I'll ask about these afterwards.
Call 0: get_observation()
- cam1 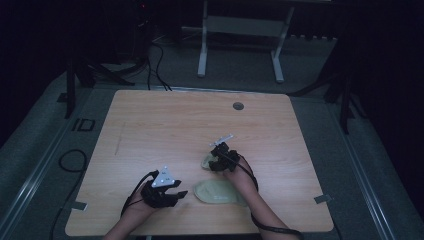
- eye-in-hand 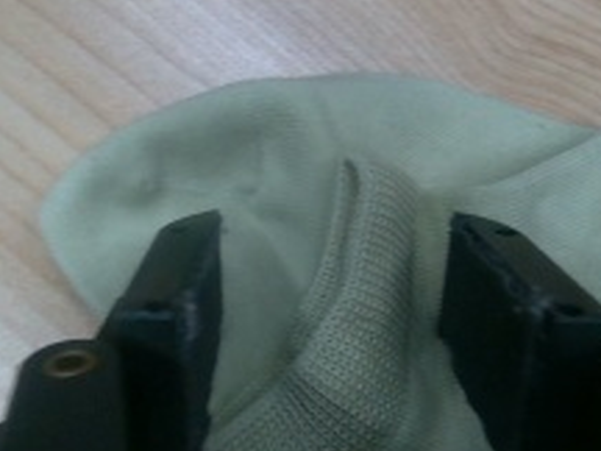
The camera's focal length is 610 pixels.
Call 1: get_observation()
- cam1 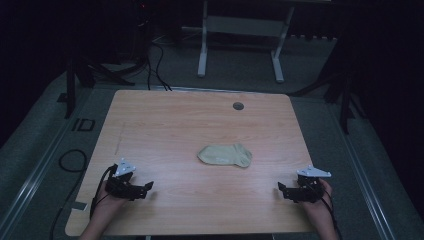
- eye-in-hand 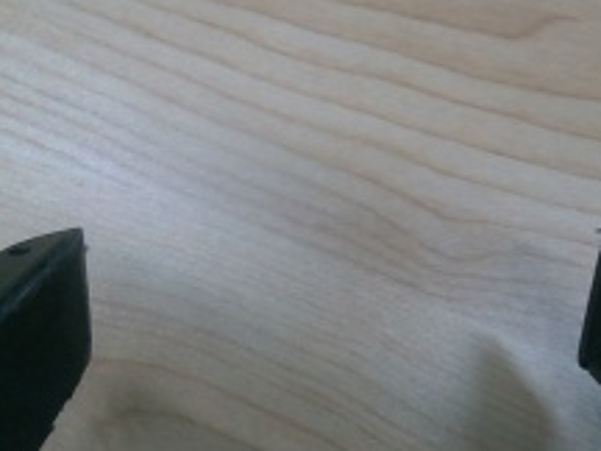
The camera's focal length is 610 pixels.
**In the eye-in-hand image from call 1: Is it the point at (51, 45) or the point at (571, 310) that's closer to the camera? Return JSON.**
{"result": "point at (571, 310)"}

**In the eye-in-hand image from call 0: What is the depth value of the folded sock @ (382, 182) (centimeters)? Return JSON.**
{"result_cm": 9.7}

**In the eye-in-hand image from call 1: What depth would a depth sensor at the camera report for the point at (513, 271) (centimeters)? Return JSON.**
{"result_cm": 12.3}

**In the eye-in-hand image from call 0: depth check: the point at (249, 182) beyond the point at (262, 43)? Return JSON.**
{"result": false}

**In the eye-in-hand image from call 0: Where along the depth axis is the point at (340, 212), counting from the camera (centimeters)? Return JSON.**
{"result_cm": 9.6}

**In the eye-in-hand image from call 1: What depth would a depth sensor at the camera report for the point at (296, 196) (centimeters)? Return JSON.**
{"result_cm": 12.8}

